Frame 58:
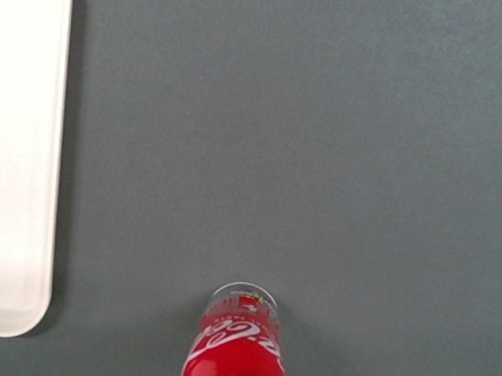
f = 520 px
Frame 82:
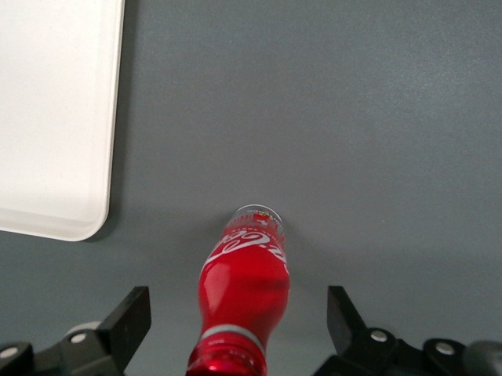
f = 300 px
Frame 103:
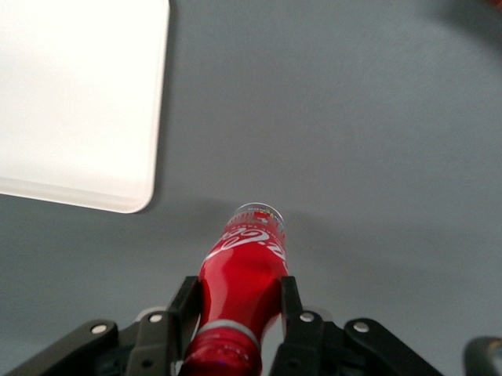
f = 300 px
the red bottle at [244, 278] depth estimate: 14.9 centimeters
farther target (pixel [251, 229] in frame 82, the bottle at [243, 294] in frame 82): Pixel [251, 229] in frame 82
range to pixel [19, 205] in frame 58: 35.4 centimeters
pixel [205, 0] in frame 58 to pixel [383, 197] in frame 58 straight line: 17.8 centimeters
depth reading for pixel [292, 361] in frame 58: 36.5 centimeters
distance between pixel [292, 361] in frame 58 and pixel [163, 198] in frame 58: 14.8 centimeters
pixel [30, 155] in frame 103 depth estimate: 36.0 centimeters
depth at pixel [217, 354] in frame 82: 10.3 centimeters
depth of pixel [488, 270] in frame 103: 40.0 centimeters
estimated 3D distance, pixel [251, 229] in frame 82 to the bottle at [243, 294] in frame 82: 6.7 centimeters
